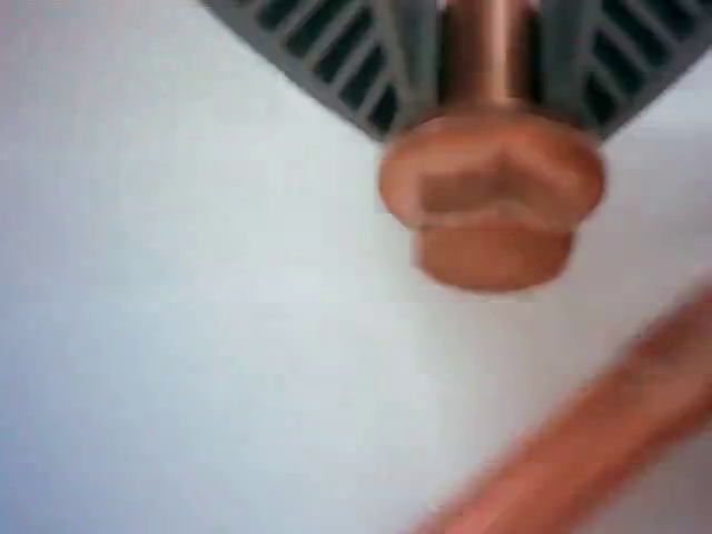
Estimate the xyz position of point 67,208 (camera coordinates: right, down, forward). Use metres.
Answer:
(-0.082, -0.017, 0.143)

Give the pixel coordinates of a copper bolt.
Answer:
[492, 205]

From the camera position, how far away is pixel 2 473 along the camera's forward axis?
18.2 cm

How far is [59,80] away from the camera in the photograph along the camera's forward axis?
5.12 inches

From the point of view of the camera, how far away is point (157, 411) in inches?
6.65

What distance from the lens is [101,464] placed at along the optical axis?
0.586ft

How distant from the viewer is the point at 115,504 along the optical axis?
186 millimetres

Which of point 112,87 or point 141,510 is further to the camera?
point 141,510

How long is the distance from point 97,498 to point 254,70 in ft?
0.53

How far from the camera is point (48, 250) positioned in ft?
0.48

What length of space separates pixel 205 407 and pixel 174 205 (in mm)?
69

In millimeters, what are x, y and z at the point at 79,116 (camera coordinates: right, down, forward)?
(-73, -40, 133)

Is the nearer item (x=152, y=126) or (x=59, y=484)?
(x=152, y=126)

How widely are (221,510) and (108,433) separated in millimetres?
50

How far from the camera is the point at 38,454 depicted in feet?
0.58

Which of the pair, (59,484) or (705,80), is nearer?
(705,80)

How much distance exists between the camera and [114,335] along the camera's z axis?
15.8 centimetres

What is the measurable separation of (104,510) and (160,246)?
0.11 meters
